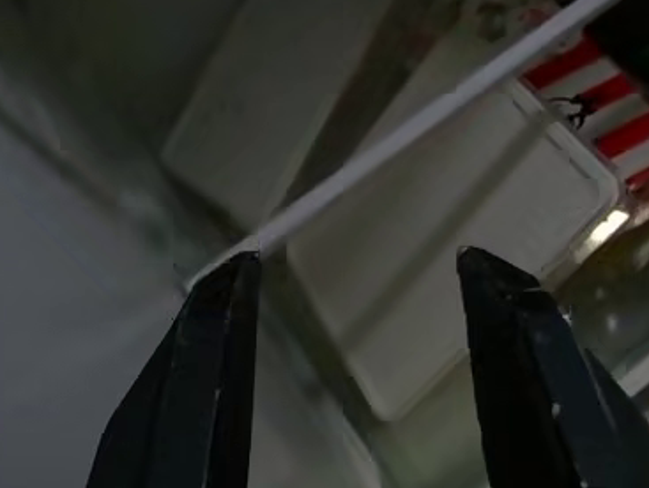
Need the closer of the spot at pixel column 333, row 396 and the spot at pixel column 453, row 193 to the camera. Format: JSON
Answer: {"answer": "spot at pixel column 453, row 193"}
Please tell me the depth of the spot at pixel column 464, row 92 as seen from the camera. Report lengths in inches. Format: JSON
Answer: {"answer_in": 12.1}
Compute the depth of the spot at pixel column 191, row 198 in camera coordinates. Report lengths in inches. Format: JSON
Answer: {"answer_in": 21.3}
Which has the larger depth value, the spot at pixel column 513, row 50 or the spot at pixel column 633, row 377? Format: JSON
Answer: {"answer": "spot at pixel column 633, row 377"}
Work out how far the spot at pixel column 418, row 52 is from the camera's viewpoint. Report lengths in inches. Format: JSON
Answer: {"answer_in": 18.4}
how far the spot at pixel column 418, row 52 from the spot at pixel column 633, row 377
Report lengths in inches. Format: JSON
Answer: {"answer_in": 9.7}
